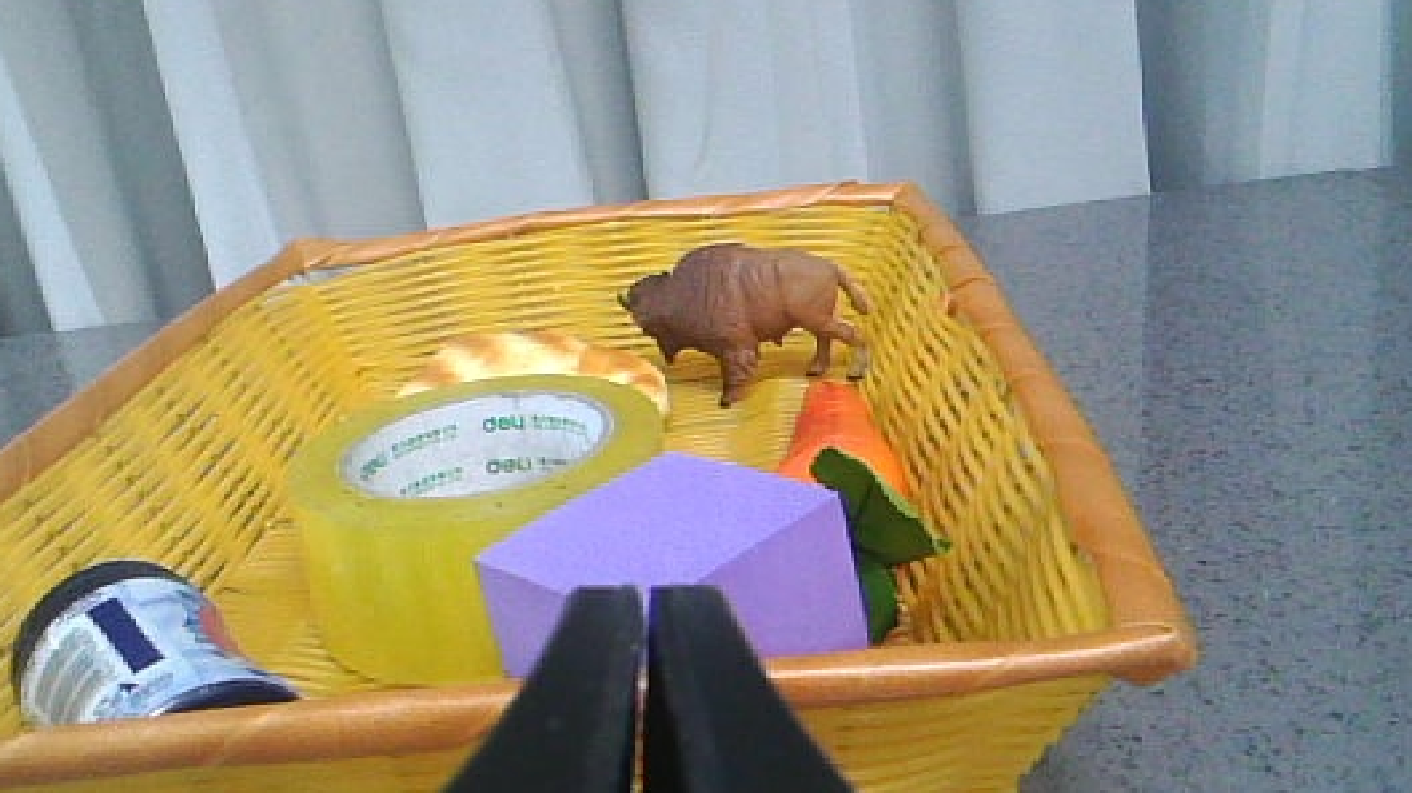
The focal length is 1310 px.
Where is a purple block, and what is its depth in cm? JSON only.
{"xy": [668, 556], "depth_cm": 26.1}
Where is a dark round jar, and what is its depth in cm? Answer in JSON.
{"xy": [137, 647], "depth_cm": 27.2}
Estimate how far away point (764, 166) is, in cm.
72.7
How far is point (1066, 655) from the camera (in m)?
0.21
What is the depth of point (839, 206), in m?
0.58
